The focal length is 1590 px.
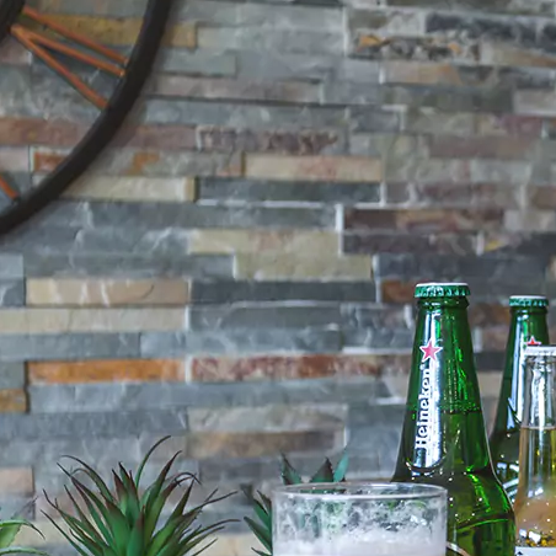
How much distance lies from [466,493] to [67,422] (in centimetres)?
131

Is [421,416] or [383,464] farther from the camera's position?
[383,464]

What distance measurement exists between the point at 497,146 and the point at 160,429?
2.24 ft

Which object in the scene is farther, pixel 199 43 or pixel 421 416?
pixel 199 43

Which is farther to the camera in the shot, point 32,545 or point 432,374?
point 32,545

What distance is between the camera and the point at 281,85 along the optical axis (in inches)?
90.9

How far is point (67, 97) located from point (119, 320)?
313 millimetres

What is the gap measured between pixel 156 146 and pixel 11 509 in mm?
540

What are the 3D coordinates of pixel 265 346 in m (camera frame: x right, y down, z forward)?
(-0.02, 0.10, 2.28)

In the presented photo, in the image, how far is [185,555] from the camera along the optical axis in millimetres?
1363

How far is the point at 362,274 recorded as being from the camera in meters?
2.34

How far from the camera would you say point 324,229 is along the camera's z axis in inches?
91.5

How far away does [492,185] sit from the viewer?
2.43 meters

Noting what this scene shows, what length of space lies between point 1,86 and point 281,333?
1.72 feet

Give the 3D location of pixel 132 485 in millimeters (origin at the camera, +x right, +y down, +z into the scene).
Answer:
(-116, 165, 1264)

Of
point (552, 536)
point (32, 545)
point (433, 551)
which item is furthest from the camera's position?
point (32, 545)

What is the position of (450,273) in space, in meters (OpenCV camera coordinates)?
(0.26, -0.01, 2.39)

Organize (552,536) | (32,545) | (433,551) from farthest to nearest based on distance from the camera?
(32,545) > (552,536) > (433,551)

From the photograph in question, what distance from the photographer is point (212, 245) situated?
2258mm

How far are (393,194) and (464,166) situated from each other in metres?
0.13

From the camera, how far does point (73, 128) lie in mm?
2178

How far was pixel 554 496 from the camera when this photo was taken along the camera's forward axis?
1176 millimetres

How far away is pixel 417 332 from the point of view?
94 centimetres
